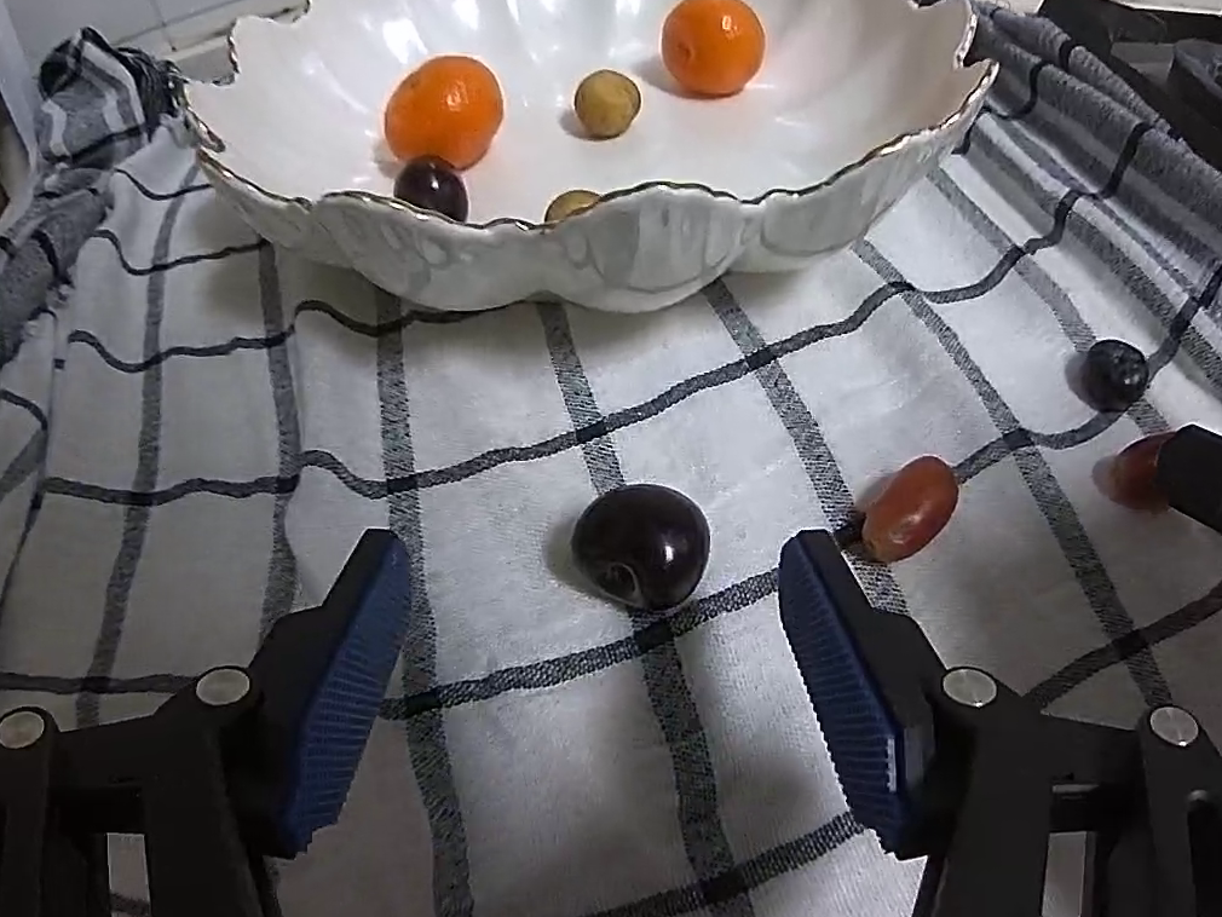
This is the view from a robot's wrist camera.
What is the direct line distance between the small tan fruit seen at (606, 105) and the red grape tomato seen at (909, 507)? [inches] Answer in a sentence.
distance from the small tan fruit seen at (606, 105) to the red grape tomato seen at (909, 507) is roughly 7.4in
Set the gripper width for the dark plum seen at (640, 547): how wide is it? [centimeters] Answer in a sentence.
From the image, the width of the dark plum seen at (640, 547) is estimated at 2.9cm.
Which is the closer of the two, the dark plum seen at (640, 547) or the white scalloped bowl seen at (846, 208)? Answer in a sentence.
Of the white scalloped bowl seen at (846, 208) and the dark plum seen at (640, 547), the one nearer the lens is the dark plum.
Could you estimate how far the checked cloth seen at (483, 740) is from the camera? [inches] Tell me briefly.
The checked cloth seen at (483, 740) sits 5.4in from the camera.
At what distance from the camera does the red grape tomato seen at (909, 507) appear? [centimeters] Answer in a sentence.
Relative to the camera, the red grape tomato seen at (909, 507) sits at a depth of 15.6cm.
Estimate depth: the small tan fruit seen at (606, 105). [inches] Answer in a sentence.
Measured from the camera, the small tan fruit seen at (606, 105) is 10.8in away.
